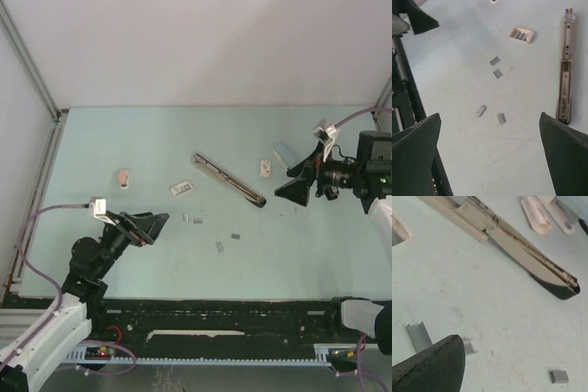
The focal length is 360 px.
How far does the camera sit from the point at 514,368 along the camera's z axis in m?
0.361

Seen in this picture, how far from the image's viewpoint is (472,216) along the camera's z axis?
42.3cm

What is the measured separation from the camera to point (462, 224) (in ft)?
1.396

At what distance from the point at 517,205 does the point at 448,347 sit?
437mm

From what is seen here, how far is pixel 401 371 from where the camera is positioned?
10.9 cm

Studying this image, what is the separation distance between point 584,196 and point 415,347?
1.887 feet

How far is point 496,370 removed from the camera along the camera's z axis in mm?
346

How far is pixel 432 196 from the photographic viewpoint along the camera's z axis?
41.6 cm

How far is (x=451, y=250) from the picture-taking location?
0.399m

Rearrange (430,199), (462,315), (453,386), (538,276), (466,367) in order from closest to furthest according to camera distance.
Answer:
(453,386), (466,367), (462,315), (430,199), (538,276)

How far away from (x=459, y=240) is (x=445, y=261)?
44 millimetres

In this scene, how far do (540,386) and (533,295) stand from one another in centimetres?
12.0

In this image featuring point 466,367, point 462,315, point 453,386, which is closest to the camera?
point 453,386

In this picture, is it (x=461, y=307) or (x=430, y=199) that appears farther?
(x=430, y=199)

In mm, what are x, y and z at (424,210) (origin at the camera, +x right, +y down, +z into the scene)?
(-66, -89, 408)

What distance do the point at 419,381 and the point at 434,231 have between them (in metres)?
0.303

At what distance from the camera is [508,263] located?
44.8cm

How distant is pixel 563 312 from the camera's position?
0.466m

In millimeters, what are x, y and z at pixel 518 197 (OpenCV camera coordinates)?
(45, -147, 557)

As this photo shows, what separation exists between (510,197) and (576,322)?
209 mm

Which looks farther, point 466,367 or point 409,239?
point 409,239

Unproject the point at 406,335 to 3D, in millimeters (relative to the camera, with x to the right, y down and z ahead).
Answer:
(-64, 34, 311)

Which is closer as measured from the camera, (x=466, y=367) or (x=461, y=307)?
(x=466, y=367)
